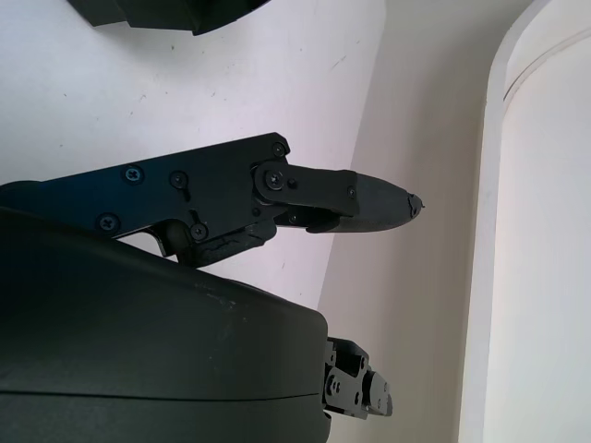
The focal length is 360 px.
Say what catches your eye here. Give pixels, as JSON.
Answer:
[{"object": "pale wall", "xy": [545, 231]}]

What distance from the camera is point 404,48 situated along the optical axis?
0.987 meters

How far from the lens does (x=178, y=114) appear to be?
29.2 centimetres

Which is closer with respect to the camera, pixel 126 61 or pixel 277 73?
pixel 126 61

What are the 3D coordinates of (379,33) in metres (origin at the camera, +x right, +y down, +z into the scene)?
(0.198, -0.495, 0.945)

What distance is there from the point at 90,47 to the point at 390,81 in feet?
2.879

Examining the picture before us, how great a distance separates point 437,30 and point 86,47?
3.329 ft

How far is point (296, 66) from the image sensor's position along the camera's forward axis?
0.498m

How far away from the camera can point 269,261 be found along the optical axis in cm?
50.5

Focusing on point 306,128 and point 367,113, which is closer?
point 306,128

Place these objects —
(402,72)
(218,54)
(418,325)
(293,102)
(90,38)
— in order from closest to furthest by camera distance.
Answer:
(90,38) < (218,54) < (293,102) < (418,325) < (402,72)

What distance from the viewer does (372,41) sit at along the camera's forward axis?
2.920 ft

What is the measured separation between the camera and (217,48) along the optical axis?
324mm

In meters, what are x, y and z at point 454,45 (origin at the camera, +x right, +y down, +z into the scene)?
(0.412, -0.481, 0.979)

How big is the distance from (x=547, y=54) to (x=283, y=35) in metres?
0.860

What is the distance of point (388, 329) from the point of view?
0.712 metres

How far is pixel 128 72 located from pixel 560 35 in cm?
109.7

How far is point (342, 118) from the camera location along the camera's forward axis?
0.748 m
